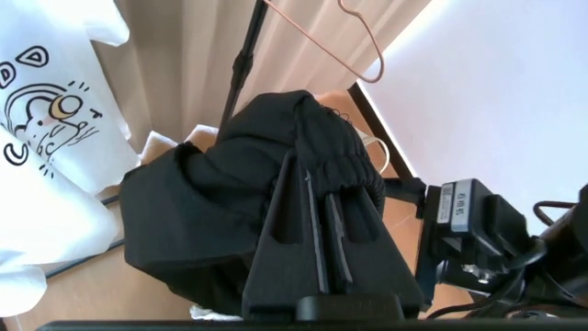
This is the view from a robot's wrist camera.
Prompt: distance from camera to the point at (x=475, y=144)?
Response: 126.7 cm.

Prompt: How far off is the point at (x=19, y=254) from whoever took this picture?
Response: 44.3 cm.

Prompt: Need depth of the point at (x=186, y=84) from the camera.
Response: 90.2 cm.

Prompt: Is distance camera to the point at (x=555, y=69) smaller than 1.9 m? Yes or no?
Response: Yes.

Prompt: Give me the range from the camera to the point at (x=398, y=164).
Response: 164.5 cm.

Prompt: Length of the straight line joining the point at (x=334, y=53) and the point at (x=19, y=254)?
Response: 114.6 cm.

